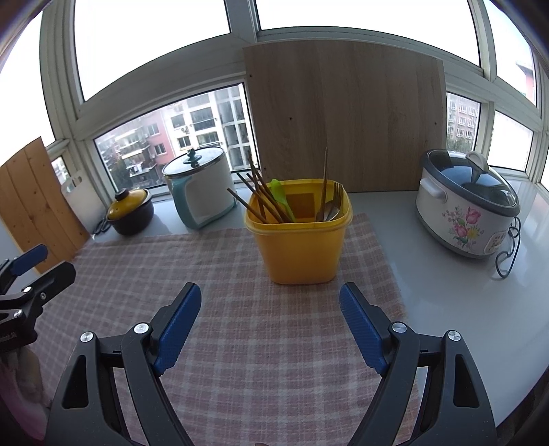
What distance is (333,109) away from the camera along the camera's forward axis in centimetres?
42.8

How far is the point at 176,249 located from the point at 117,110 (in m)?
0.497

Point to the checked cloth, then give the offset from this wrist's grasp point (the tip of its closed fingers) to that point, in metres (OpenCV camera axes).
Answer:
(240, 326), offset (-0.048, 0.116, 0.171)

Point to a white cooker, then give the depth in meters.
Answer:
[199,187], 0.450 meters

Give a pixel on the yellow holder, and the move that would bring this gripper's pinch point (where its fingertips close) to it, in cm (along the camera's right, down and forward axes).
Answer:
(298, 237), offset (3.2, -2.5, 12.9)

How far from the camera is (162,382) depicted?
0.228 meters

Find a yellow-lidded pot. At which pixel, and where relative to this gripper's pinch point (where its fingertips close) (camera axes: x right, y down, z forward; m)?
(128, 208), offset (-0.402, -0.091, 0.365)

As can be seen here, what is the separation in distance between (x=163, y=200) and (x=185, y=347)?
21.32 inches

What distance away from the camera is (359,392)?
0.190 meters

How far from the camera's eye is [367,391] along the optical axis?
0.620 ft

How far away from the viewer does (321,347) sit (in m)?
0.255

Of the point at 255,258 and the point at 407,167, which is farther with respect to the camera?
the point at 407,167

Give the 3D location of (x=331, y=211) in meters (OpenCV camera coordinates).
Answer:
(0.097, -0.026, 0.326)

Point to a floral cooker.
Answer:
(467, 209)

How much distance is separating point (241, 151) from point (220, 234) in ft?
0.991

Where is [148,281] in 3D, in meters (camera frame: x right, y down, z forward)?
(-0.264, 0.115, 0.391)

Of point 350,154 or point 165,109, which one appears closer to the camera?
point 350,154

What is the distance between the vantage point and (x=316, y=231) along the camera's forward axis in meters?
0.245

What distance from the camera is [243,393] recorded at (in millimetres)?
217

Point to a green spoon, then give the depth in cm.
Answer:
(283,197), 33.7 cm

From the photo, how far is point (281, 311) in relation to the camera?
313 millimetres

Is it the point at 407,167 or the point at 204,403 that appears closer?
the point at 204,403

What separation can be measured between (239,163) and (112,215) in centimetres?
43.6
